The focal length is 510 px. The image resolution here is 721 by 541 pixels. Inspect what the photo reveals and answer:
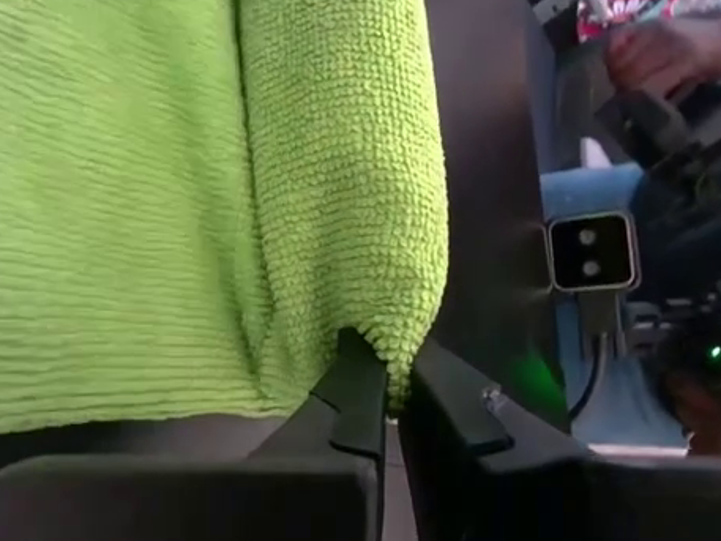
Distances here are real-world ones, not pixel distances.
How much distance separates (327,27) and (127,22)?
0.135 ft

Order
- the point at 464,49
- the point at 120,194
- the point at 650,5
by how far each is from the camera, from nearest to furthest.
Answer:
the point at 120,194 → the point at 464,49 → the point at 650,5

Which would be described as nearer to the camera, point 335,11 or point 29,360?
point 29,360

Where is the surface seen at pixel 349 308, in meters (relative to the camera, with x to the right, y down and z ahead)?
(-0.002, 0.007, 0.100)

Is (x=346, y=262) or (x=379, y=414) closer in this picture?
(x=379, y=414)

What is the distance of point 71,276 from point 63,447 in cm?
3.1

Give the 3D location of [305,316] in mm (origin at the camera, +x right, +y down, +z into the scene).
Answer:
(-12, 10, 107)

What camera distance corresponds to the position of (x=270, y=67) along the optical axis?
0.386ft

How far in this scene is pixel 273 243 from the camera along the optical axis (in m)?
0.112

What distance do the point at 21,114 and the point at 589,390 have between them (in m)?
0.323

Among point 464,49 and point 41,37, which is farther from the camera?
point 464,49

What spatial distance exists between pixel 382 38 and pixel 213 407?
87 mm

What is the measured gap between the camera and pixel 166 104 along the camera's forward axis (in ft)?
0.349

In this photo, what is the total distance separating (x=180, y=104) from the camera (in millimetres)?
109

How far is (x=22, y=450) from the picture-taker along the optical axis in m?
0.084

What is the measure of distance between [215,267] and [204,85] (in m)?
0.041

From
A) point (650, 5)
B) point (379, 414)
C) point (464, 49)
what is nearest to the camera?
point (379, 414)

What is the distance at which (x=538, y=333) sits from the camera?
286 mm

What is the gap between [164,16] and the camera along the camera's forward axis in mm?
107

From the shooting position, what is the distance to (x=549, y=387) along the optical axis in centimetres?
29.3

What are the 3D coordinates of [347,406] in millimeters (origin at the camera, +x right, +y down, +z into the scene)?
(-2, 18, 69)

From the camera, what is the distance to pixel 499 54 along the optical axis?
27.9cm

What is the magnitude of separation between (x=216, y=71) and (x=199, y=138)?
1.8cm
